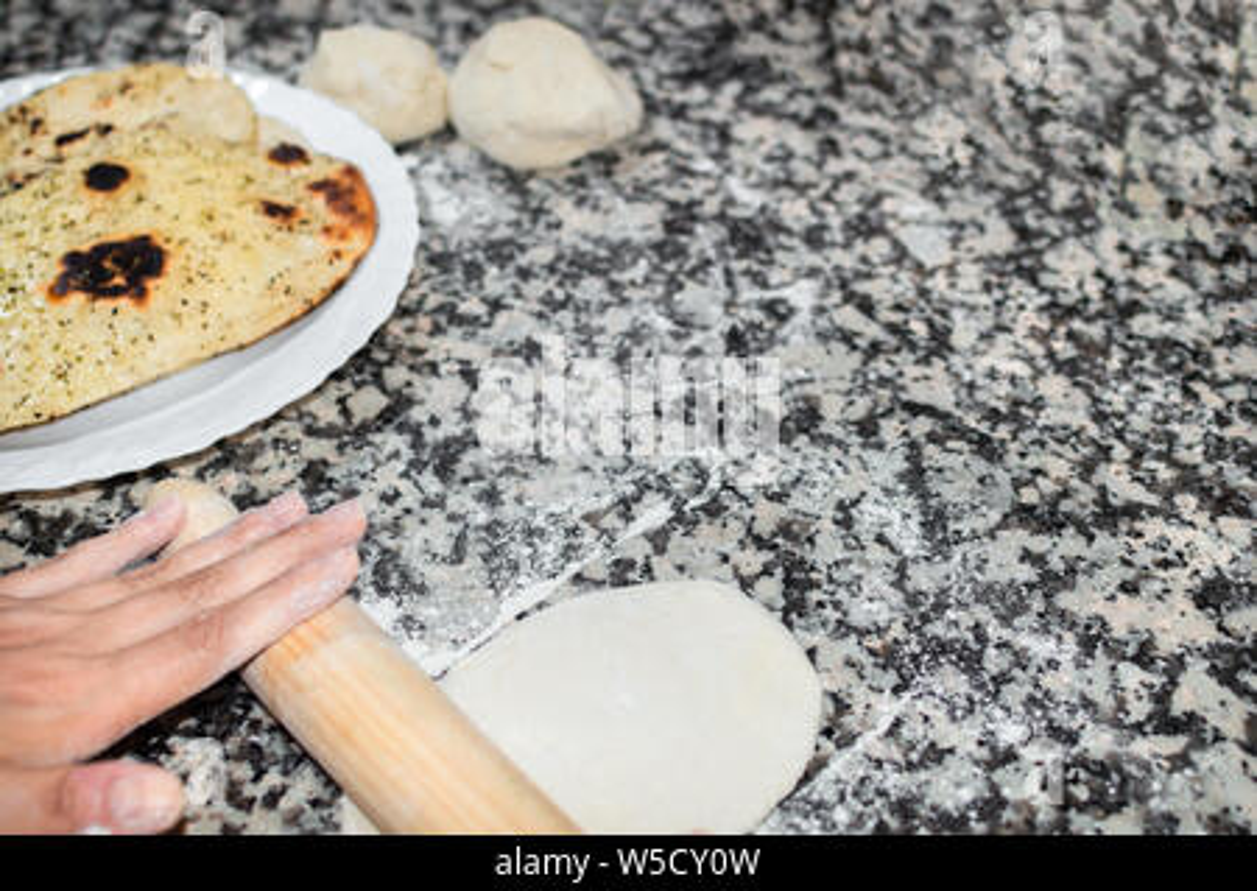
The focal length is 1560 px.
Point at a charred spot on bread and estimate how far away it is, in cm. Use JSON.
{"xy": [110, 269], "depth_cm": 58.2}
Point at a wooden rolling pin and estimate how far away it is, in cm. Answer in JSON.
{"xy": [378, 716], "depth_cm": 47.2}
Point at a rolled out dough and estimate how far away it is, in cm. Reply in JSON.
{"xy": [646, 705], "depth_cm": 51.0}
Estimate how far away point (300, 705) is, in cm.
48.0
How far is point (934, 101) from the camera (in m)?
0.77
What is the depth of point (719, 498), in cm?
59.3
